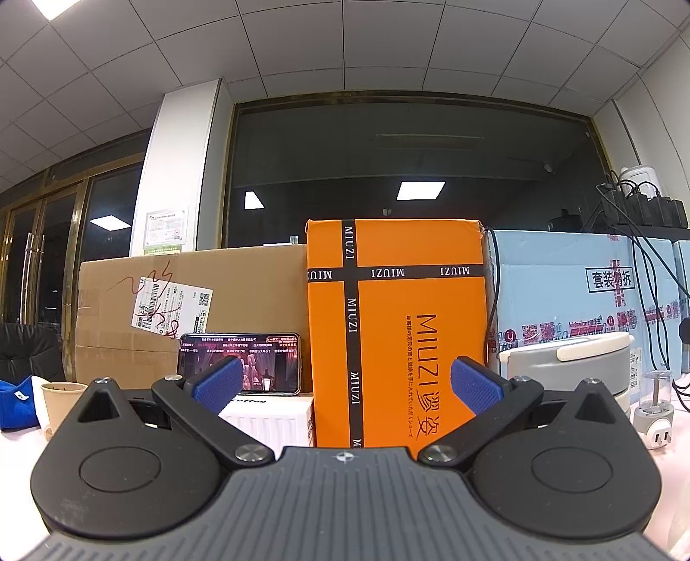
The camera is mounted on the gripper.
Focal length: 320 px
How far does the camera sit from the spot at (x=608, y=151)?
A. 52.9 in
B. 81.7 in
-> B
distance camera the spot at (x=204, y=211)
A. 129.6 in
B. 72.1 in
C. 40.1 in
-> B
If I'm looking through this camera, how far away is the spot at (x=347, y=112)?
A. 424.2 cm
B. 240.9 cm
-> B
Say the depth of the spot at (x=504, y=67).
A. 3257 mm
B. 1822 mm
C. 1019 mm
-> B
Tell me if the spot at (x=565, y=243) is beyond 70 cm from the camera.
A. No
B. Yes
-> A
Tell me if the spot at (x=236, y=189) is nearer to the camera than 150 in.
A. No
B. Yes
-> B
